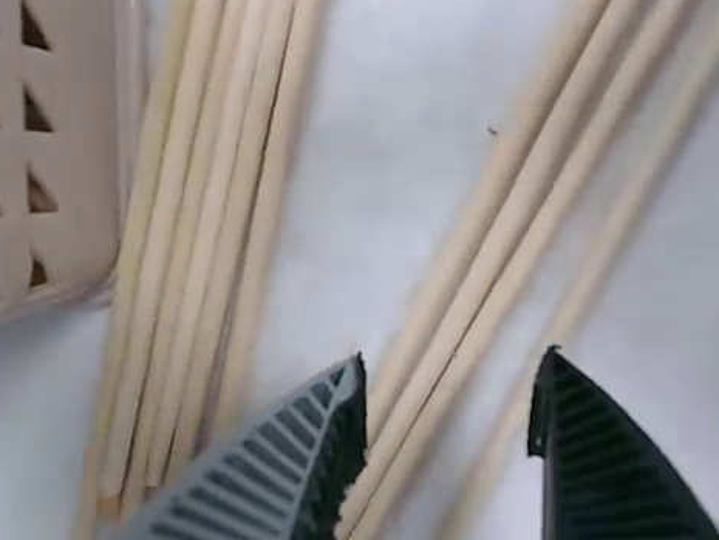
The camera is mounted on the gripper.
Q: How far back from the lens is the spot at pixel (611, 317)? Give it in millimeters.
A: About 153 mm from the camera.
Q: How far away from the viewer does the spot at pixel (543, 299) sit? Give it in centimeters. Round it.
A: 16 cm from the camera.
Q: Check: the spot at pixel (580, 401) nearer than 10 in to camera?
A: Yes
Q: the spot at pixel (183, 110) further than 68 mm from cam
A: Yes
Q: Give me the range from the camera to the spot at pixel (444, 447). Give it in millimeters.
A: Roughly 167 mm.
